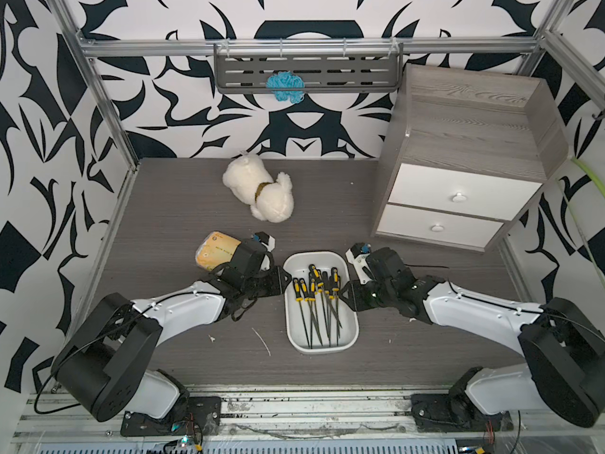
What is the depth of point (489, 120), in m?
0.88
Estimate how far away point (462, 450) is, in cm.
73.3
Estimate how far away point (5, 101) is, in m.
0.71
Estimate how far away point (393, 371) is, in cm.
81.9
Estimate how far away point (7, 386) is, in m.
0.71
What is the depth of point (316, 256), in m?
0.92
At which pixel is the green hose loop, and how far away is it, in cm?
(600, 179), 73.4 cm
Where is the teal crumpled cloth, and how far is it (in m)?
(288, 85), 0.928 m
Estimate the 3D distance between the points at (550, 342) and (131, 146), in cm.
120.2
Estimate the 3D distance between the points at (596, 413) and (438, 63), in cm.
86.7
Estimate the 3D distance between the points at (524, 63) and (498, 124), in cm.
25.4
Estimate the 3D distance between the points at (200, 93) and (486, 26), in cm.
80.0
